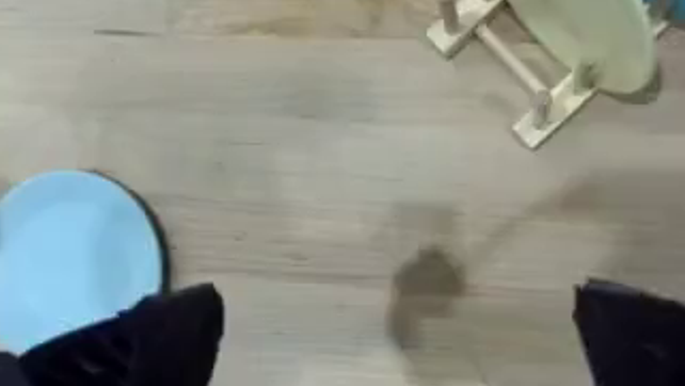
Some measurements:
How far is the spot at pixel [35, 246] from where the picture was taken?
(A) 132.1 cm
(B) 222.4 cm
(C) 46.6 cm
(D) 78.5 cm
C
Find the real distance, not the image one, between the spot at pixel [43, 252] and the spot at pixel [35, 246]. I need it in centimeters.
0.6 cm.
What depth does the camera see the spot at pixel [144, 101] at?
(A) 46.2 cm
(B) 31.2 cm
A
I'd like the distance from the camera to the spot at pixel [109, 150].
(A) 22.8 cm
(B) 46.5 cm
B
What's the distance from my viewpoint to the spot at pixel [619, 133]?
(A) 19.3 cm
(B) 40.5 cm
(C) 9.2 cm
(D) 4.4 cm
B
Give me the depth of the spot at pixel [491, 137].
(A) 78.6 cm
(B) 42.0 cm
B
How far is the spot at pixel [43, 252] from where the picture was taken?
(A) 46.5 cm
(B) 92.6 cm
A
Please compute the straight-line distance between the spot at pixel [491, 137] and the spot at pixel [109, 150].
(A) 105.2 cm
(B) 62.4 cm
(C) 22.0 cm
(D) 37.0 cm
C
